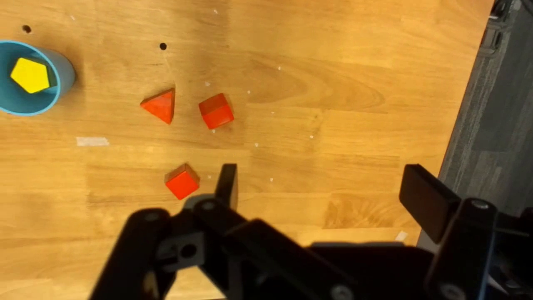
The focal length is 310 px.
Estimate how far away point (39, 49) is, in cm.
33.9
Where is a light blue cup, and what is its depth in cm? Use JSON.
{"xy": [64, 73], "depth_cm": 37.0}
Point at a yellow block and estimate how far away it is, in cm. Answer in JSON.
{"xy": [31, 76], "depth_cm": 36.3}
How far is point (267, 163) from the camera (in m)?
0.510
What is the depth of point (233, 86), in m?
0.466
